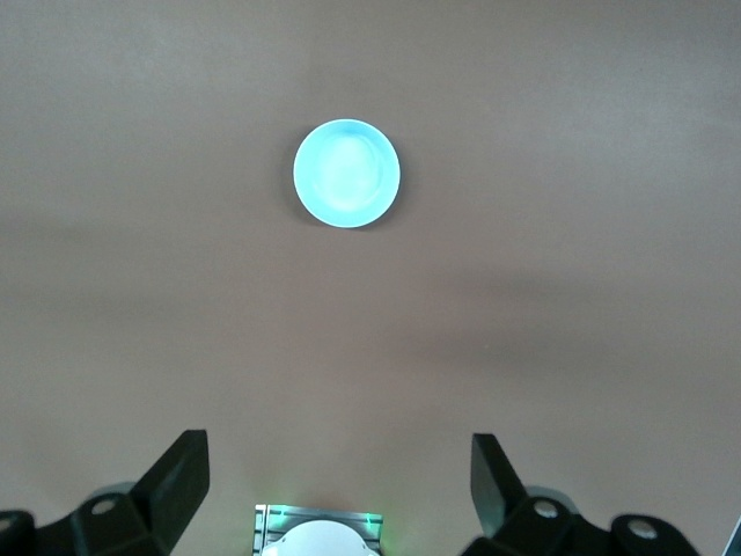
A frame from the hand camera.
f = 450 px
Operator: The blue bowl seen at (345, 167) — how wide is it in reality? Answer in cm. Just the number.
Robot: 12.5
